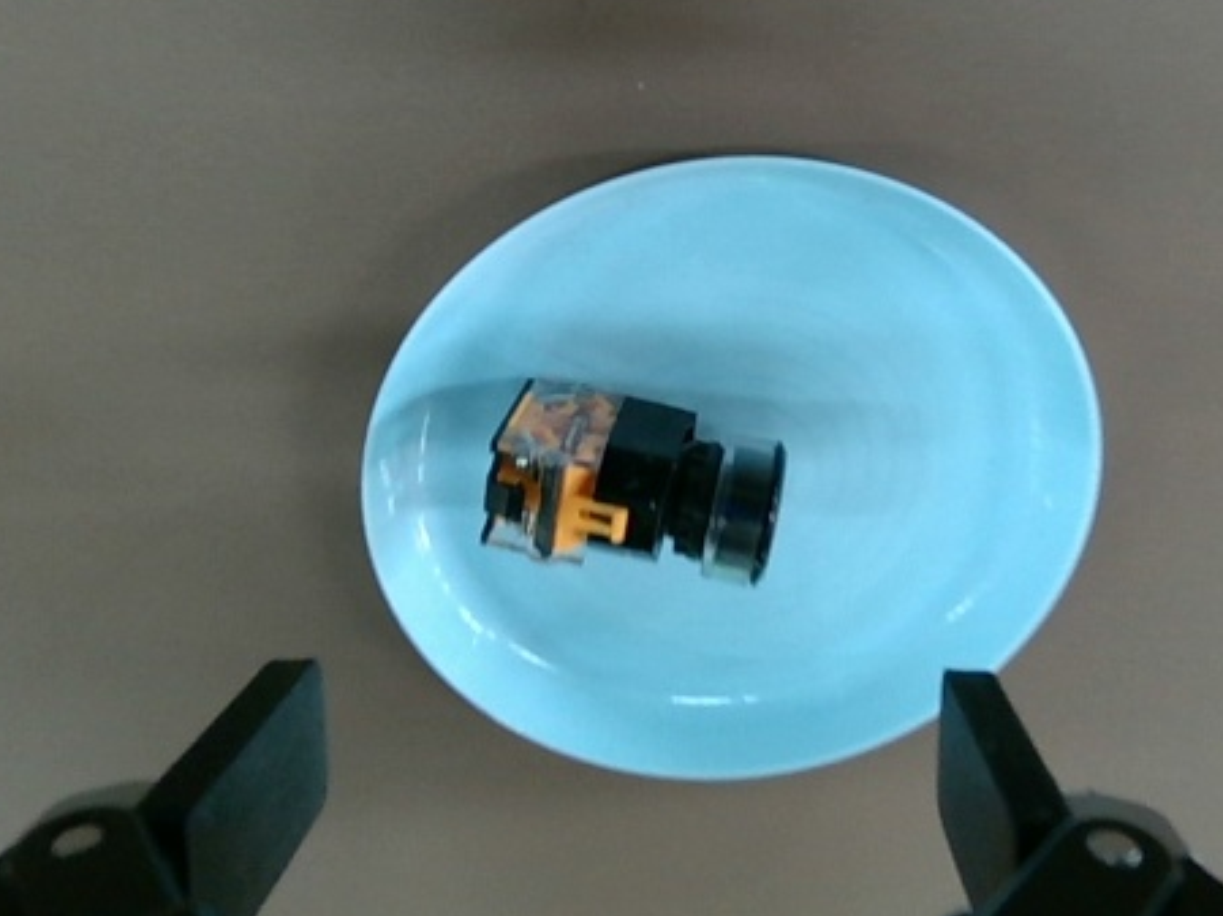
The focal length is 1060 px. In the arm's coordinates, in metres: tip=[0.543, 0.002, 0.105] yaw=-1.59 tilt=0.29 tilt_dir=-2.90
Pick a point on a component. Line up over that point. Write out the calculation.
Component: pixel (599, 468)
Spot straight below the gripper: (630, 424)
Error right in the image ≈ -0.008 m
Error up in the image ≈ -0.005 m
Image right, in the arm's axes = (cos(yaw), sin(yaw)) = (cos(-1.59), sin(-1.59)) = (-0.019, -1.000)
Image up, in the arm's axes = (-sin(yaw), cos(yaw)) = (1.000, -0.019)
Move = error right × image right + error up × image up = -0.008 × (-0.019, -1.000) + (-0.005) × (1.000, -0.019) = (-0.005, 0.008) m
New position = tip + move = (0.543, 0.002) + (-0.005, 0.008) = (0.538, 0.010) m
Distance to move = √((-0.005)² + 0.008²) = 0.009 m
Already lined up (within 0.02 m)? 0.009 < 0.02, so yes
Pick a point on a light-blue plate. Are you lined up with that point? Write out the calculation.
Light-blue plate: pixel (808, 305)
Spot straight below the gripper: (630, 424)
Error right in the image ≈ 0.045 m
Error up in the image ≈ 0.019 m
Image right, in the arm's axes = (cos(yaw), sin(yaw)) = (cos(-1.59), sin(-1.59)) = (-0.019, -1.000)
Image up, in the arm's axes = (-sin(yaw), cos(yaw)) = (1.000, -0.019)
Move = error right × image right + error up × image up = 0.045 × (-0.019, -1.000) + 0.019 × (1.000, -0.019) = (0.018, -0.045) m
New position = tip + move = (0.543, 0.002) + (0.018, -0.045) = (0.561, -0.043) m
Distance to move = √(0.018² + (-0.045)²) = 0.048 m
Lined up (within 0.02 m)? 0.048 ≥ 0.02, so no
